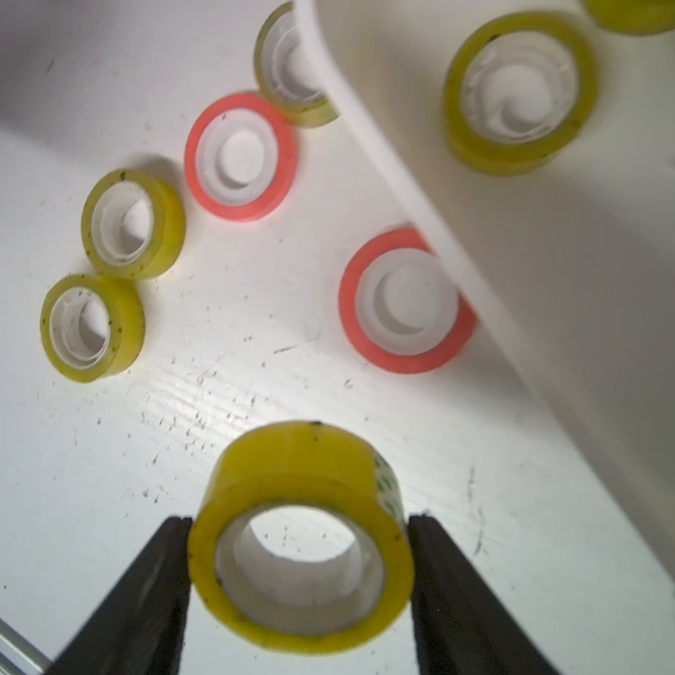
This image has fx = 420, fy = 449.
At what distance from the camera does the shallow white plastic bin seen at (x=674, y=277) appear?
(A) 44.5 cm (B) 25.6 cm (C) 14.7 cm (D) 8.4 cm
Answer: C
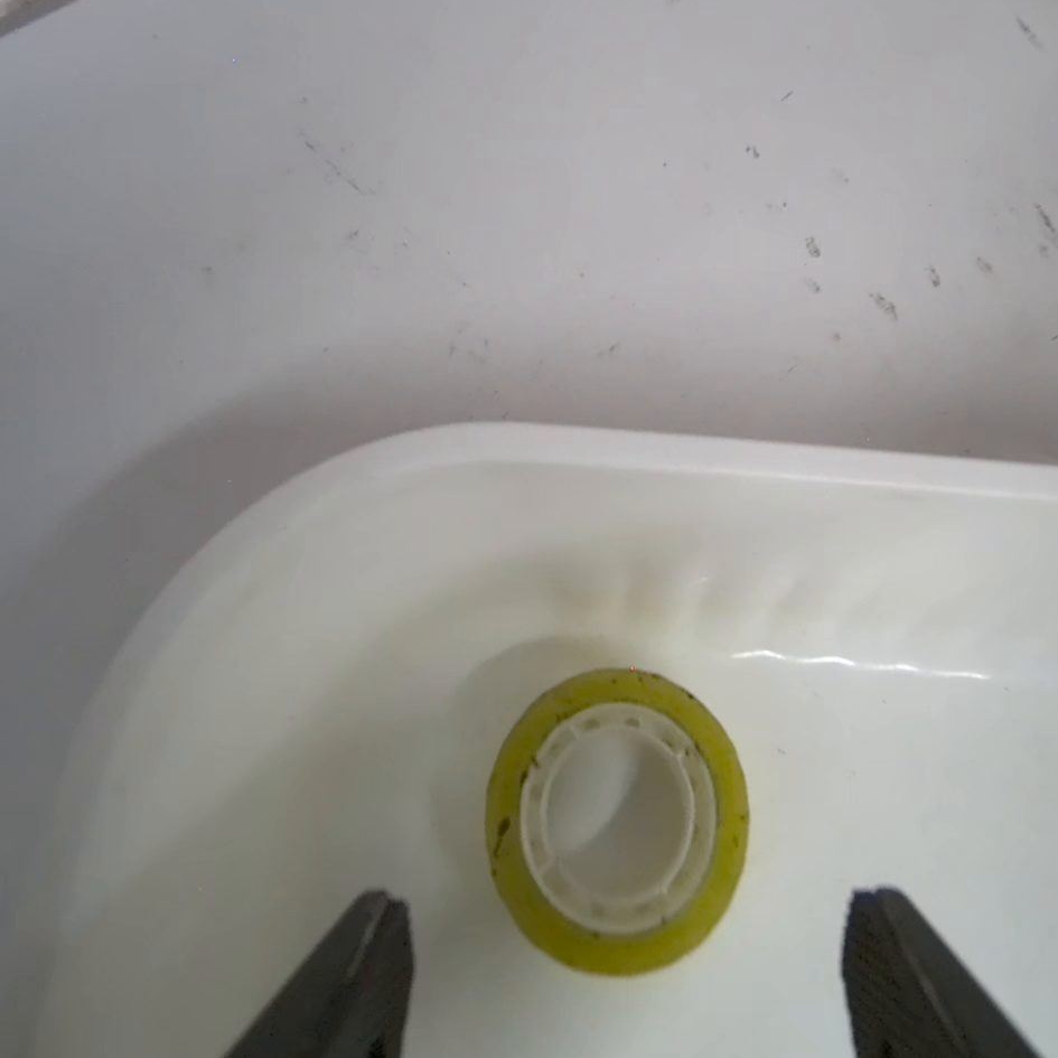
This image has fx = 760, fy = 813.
At what distance from the camera does the yellow tape roll seen at (x=618, y=906) appear?
(A) 4.2 cm (B) 9.3 cm (C) 6.2 cm (D) 13.9 cm
Answer: D
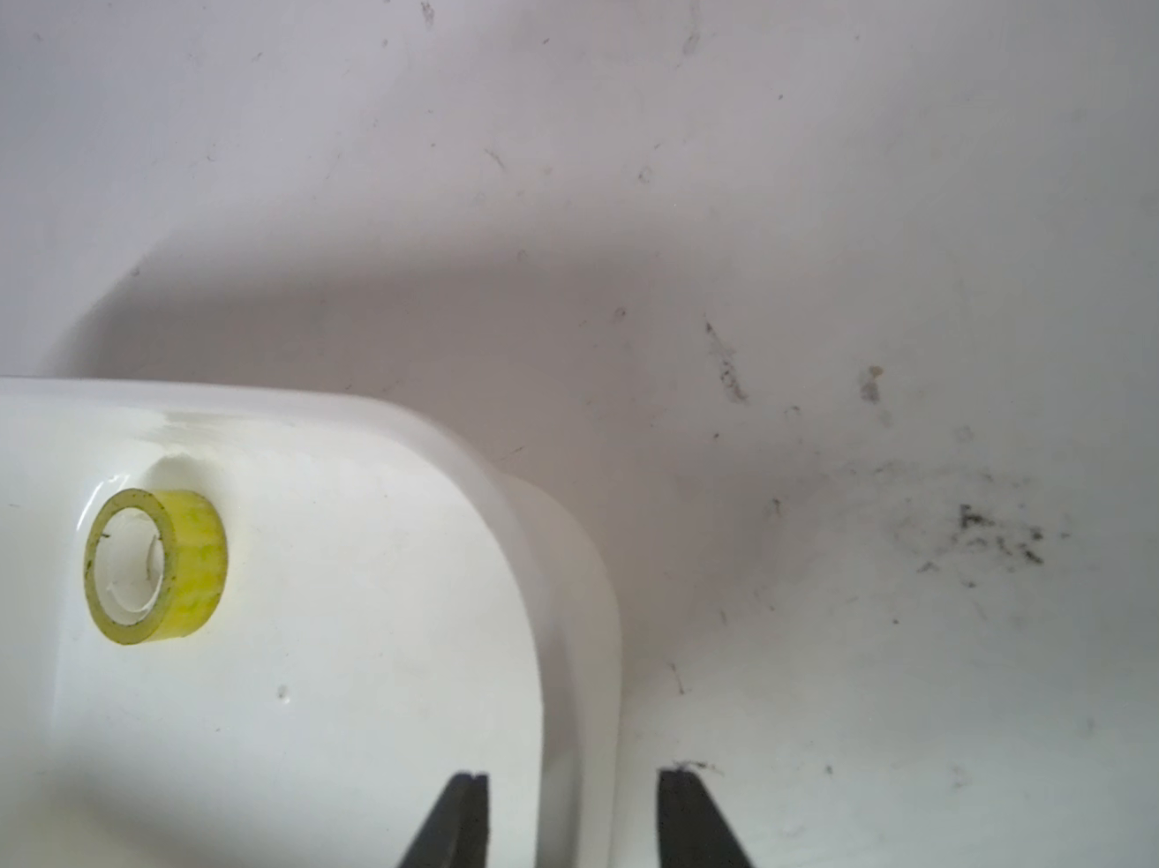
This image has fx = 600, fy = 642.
At what distance from the camera does the tape roll seen at (x=131, y=580) appear?
(A) 20.7 cm (B) 13.9 cm (C) 30.9 cm (D) 9.3 cm
Answer: A
